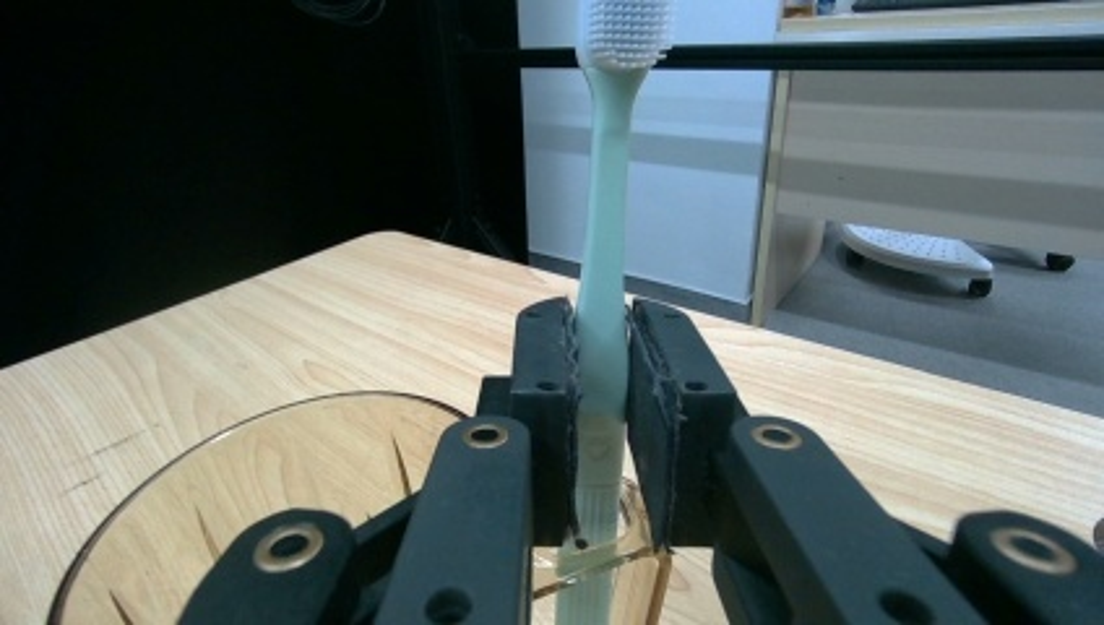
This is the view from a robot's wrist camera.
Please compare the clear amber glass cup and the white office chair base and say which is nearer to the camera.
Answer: clear amber glass cup
